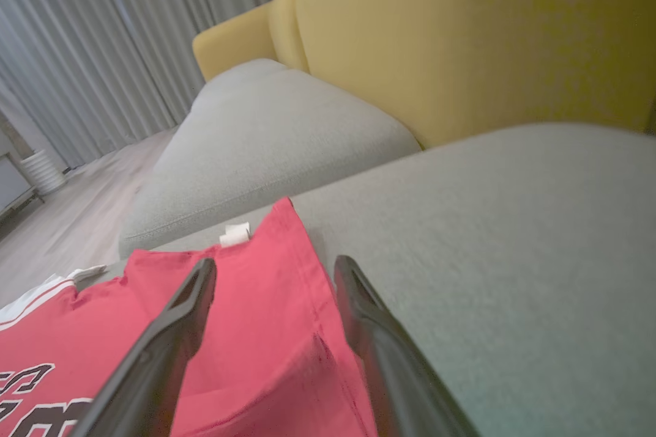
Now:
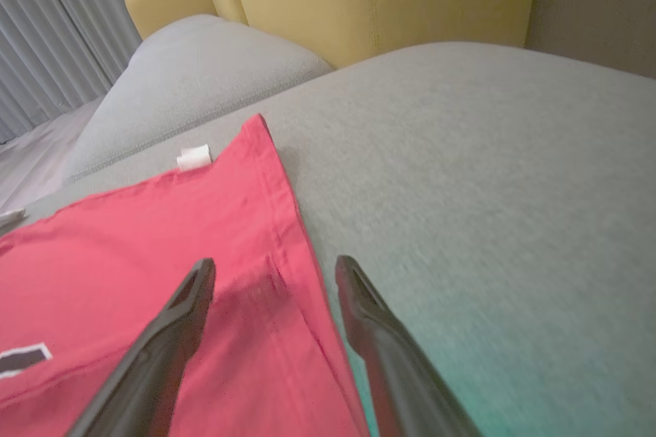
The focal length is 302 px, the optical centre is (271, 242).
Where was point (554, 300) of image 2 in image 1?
out of view
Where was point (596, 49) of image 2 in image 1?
out of view
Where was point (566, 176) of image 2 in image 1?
out of view
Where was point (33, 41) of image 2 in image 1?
[109, 80]
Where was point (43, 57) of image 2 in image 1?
[116, 94]
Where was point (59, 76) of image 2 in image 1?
[128, 111]
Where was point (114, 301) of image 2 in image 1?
out of view
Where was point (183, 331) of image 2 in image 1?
on the gripper
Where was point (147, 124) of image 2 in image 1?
[208, 188]
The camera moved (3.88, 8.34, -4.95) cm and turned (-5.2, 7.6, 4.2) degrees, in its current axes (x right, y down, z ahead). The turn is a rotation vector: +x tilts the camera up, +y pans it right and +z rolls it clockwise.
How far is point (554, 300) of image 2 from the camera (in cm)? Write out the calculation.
Match in image 1: out of view, so can't triangulate
Depth ≈ 10.9 cm
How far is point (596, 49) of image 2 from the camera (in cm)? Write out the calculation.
Match in image 1: out of view, so can't triangulate
Depth ≈ 41.5 cm
